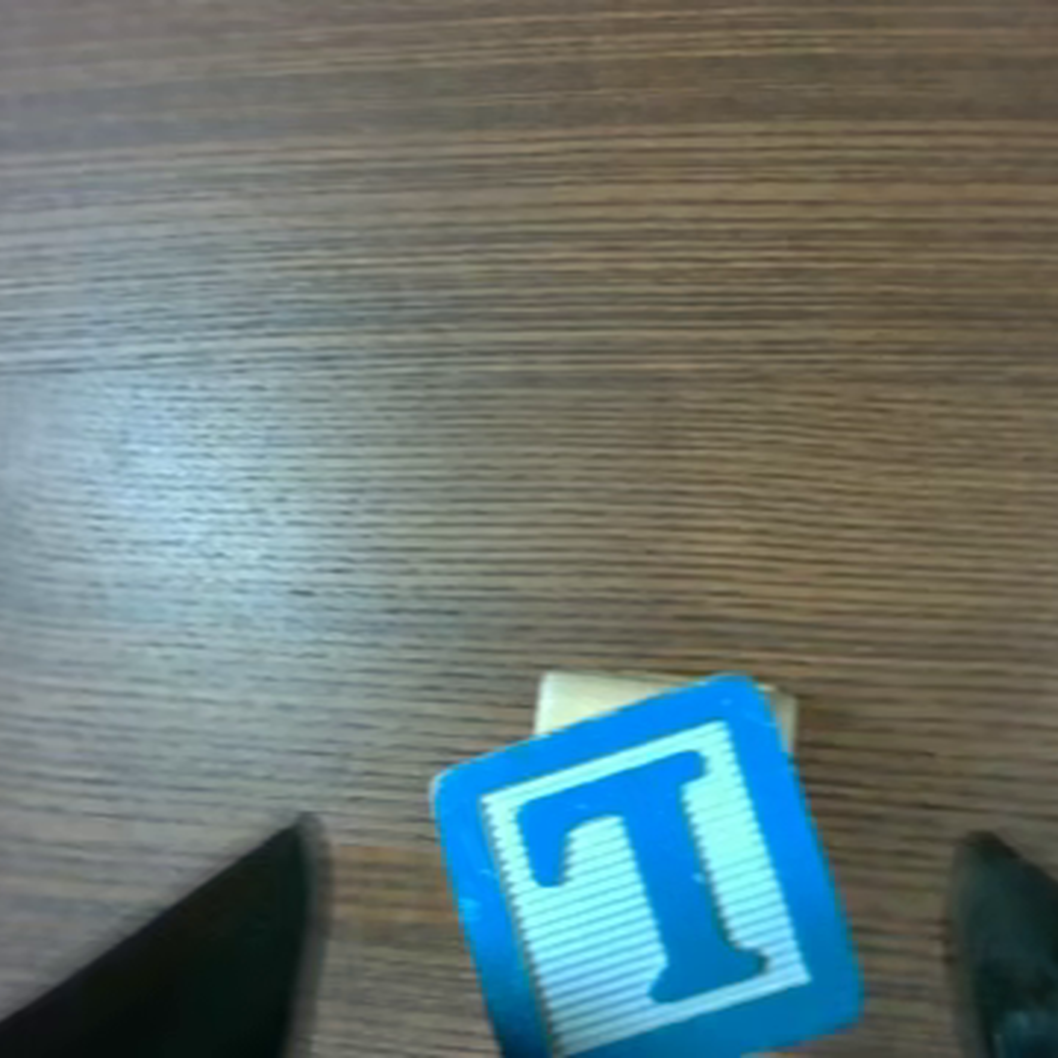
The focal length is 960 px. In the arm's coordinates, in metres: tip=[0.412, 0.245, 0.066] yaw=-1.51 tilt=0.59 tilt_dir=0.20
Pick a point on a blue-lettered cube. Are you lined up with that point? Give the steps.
Blue-lettered cube: pixel (609, 968)
Spot straight below the gripper: (634, 877)
Error right in the image ≈ 0.001 m
Error up in the image ≈ -0.003 m
Image right, in the arm's axes = (cos(yaw), sin(yaw)) = (cos(-1.51), sin(-1.51)) = (0.061, -0.998)
Image up, in the arm's axes = (-sin(yaw), cos(yaw)) = (0.998, 0.061)
Move = error right × image right + error up × image up = 0.001 × (0.061, -0.998) + (-0.003) × (0.998, 0.061) = (-0.003, -0.001) m
New position = tip + move = (0.412, 0.245) + (-0.003, -0.001) = (0.409, 0.244) m
Distance to move = √((-0.003)² + (-0.001)²) = 0.003 m
Lined up (within 0.02 m)? 0.003 < 0.02, so yes
